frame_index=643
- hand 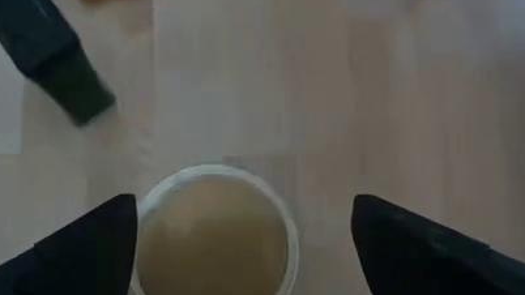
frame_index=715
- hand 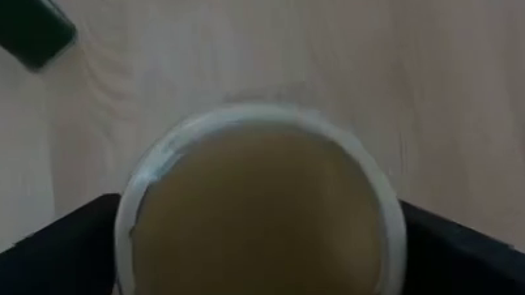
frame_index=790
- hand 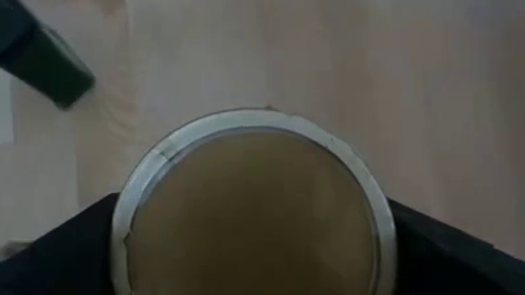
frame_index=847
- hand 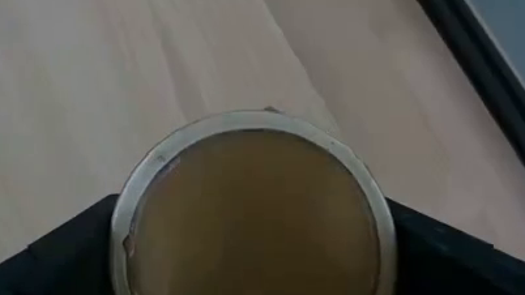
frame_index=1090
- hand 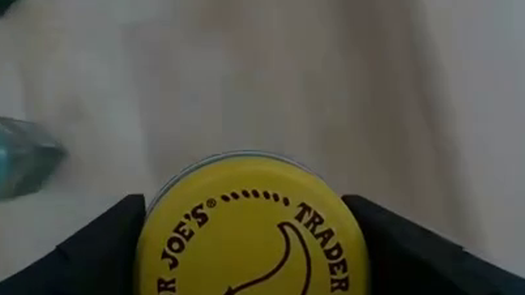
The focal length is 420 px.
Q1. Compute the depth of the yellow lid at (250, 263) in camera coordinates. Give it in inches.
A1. 3.1

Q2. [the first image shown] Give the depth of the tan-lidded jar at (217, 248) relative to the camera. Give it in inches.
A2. 5.6

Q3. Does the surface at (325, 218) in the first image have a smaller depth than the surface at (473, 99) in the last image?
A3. Yep

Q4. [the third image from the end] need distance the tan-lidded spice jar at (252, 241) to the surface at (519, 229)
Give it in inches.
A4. 8.9

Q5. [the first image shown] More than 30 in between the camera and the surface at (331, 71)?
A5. Nope

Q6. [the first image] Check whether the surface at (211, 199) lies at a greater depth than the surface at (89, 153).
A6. Nope

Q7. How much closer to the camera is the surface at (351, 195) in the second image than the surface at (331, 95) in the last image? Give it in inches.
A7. 10.7

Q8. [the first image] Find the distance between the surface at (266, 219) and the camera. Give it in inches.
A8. 5.7

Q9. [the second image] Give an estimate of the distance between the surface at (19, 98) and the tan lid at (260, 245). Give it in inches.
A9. 6.6

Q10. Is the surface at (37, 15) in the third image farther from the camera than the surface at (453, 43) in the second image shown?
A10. Yep

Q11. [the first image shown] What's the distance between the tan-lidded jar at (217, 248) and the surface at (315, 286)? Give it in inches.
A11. 5.0

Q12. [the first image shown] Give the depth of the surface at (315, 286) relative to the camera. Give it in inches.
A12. 9.8

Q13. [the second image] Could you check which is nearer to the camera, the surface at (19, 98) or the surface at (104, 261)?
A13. surface at (104, 261)

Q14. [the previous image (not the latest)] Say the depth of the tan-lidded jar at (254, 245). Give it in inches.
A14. 3.3

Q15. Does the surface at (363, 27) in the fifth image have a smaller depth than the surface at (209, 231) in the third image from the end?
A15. Nope

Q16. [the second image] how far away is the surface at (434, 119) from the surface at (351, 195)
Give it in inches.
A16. 5.4

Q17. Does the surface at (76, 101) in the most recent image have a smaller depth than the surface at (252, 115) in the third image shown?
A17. Nope

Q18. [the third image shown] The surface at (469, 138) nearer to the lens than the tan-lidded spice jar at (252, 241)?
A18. Nope

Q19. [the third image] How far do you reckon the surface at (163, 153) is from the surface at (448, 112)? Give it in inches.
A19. 8.9

